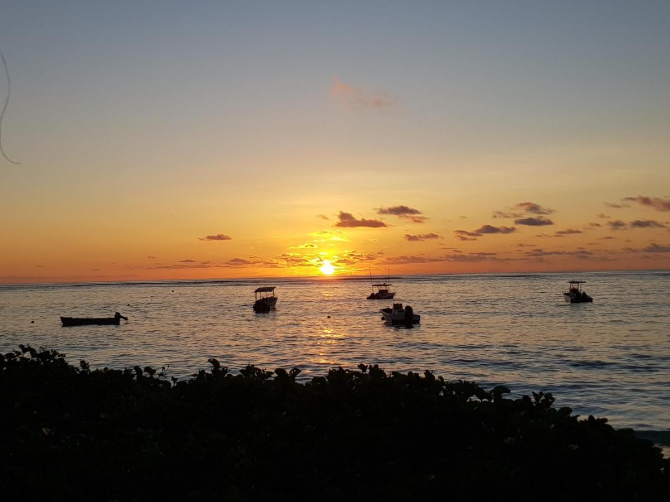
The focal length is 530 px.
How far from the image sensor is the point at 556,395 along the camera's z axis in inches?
956

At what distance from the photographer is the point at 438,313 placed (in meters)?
79.7

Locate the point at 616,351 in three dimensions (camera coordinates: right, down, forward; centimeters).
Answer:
(2051, 735, 3875)

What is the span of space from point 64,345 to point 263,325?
23704 mm

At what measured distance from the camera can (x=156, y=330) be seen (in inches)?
2494

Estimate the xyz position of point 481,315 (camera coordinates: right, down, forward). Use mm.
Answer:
(20168, 8985, 73375)

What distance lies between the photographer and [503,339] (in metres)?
47.2

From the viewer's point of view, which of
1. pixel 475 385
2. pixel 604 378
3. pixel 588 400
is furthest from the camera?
pixel 604 378

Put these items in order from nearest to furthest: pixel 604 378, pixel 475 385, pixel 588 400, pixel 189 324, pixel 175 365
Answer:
pixel 475 385, pixel 588 400, pixel 604 378, pixel 175 365, pixel 189 324

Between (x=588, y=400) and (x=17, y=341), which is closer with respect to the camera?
(x=588, y=400)

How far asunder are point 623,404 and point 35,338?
5703cm

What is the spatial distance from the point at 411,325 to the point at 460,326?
5.45 meters

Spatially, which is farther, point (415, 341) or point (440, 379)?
point (415, 341)

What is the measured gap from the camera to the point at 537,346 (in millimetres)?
42281

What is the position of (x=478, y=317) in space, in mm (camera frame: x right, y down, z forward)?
(19149, 8887, 70750)

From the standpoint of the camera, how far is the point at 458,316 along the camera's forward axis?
7319cm

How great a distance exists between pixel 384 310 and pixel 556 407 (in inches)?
1856

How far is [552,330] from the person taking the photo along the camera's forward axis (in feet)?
177

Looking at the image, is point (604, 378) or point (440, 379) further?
point (604, 378)

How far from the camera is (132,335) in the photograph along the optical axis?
2309 inches

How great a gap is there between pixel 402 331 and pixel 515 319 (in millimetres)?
17823

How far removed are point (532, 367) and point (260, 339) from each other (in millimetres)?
26566

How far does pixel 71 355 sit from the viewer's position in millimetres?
41938
